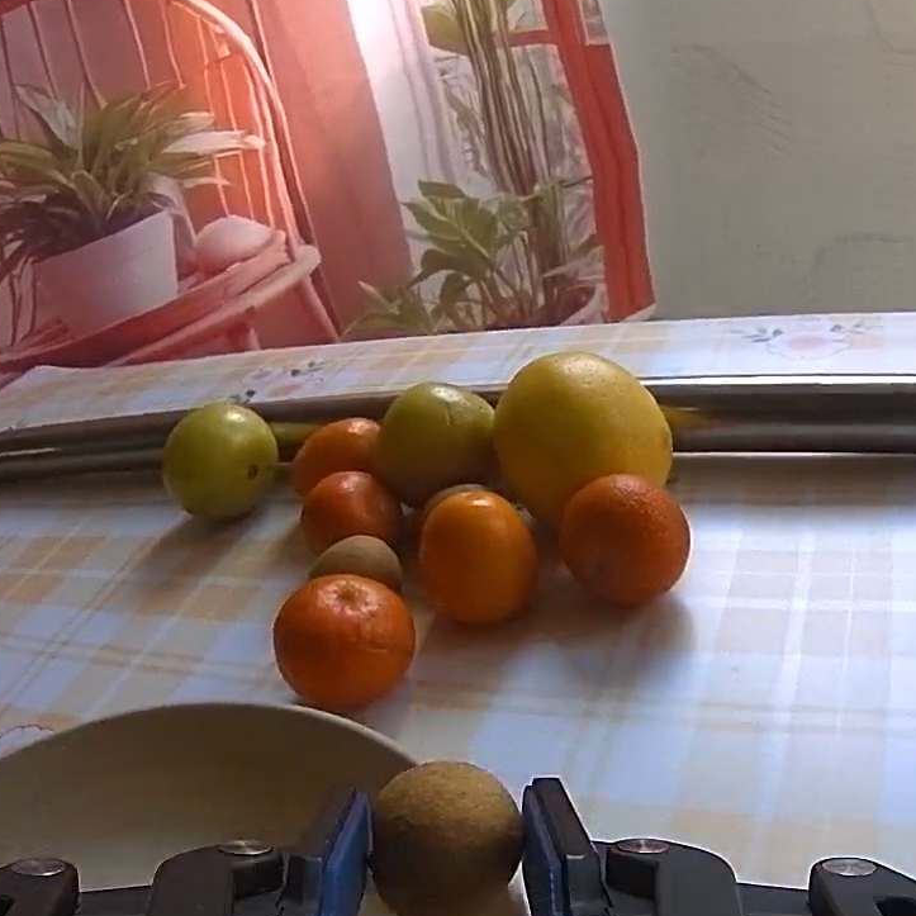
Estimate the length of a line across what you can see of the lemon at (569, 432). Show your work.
True size ≈ 5.3 cm
Edges: (499, 460), (654, 400)
Apparent size = √((654 − 499)² + (460 − 400)²) = 166 px
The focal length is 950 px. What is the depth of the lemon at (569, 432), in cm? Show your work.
Depth = focal length × true size / apparent size = 950 × 5.3 / 166 = 30.3 cm
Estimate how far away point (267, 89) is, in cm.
83.1
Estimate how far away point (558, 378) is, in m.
0.292
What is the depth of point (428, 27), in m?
0.909
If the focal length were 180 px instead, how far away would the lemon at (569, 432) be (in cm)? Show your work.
Depth = focal length × true size / apparent size = 180 × 5.3 / 166 = 5.7 cm
